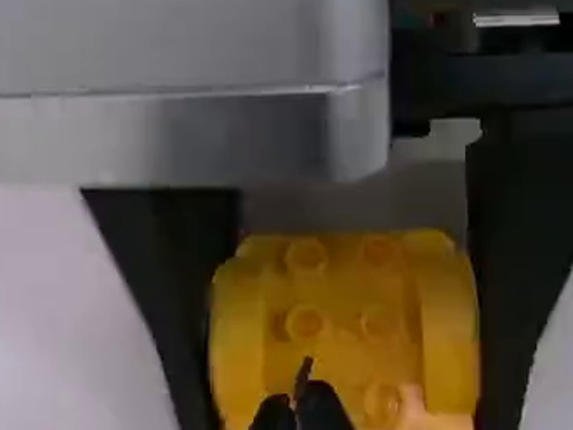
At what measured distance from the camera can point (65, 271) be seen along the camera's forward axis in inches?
7.37

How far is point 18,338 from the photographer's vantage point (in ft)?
0.591

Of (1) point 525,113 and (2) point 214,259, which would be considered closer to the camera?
(1) point 525,113

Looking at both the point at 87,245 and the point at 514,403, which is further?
the point at 87,245

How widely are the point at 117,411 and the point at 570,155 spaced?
121mm

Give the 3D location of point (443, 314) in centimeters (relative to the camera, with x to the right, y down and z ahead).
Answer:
(3.1, 2.0, 13.6)

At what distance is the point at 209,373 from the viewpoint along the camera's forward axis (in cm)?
14.5

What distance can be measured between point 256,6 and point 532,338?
0.083 m

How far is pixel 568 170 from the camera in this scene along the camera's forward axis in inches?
4.35

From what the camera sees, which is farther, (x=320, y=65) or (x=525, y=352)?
(x=525, y=352)

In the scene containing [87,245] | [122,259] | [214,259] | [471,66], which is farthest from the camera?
[87,245]

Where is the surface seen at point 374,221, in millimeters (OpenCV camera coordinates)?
(24, 2, 183)

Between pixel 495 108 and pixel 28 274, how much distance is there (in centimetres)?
13.5

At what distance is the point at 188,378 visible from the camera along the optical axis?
0.141 metres

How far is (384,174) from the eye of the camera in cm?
18.9

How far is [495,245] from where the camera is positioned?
121mm

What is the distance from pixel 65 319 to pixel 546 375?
0.122m

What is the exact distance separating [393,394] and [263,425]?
0.064m

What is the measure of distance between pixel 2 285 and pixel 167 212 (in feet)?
0.280

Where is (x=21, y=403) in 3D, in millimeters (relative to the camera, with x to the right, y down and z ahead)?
(-66, 47, 173)

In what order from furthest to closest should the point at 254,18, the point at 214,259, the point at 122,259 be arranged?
the point at 214,259 → the point at 122,259 → the point at 254,18

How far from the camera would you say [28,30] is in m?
0.083

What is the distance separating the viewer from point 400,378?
141 mm
